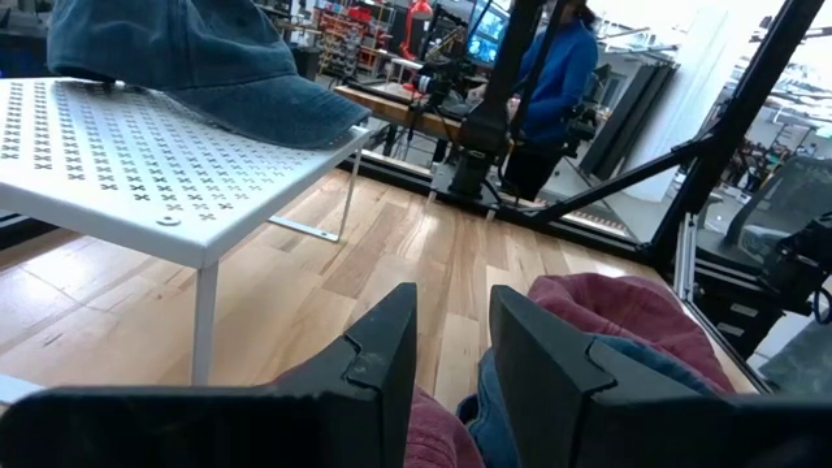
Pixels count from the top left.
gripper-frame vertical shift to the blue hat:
up 8.1 centimeters
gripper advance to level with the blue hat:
24.0 centimeters
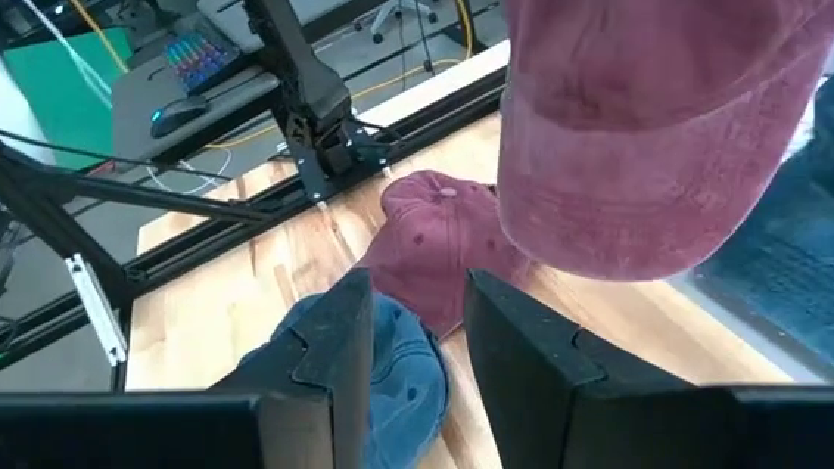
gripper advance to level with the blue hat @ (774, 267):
12.3 centimeters
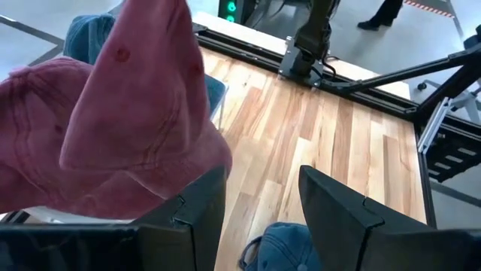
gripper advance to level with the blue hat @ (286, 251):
20.9 centimeters
